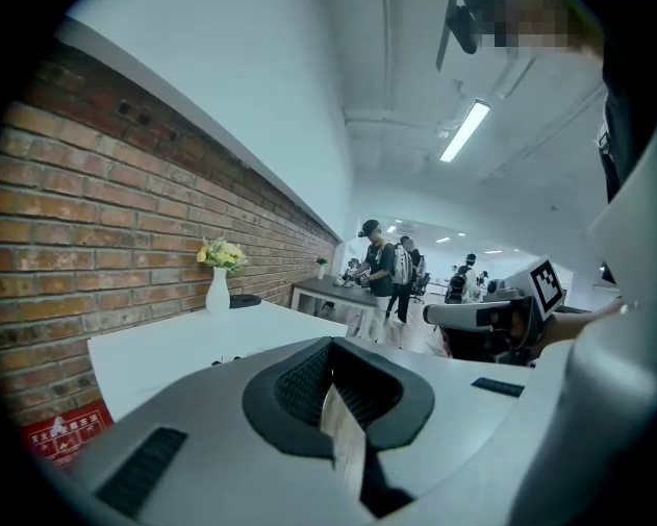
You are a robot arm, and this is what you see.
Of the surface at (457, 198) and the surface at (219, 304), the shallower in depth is the surface at (219, 304).
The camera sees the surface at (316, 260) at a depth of 207.0 centimeters.
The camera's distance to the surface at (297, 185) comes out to 91.5 centimeters.
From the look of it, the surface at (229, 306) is 63.2 centimeters from the camera.
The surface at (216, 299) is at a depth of 55.4 centimeters.
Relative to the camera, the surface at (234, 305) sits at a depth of 65.3 centimeters.
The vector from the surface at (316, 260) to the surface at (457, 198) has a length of 321.6 centimeters.
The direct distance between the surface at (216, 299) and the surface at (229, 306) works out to 9.3 centimeters.
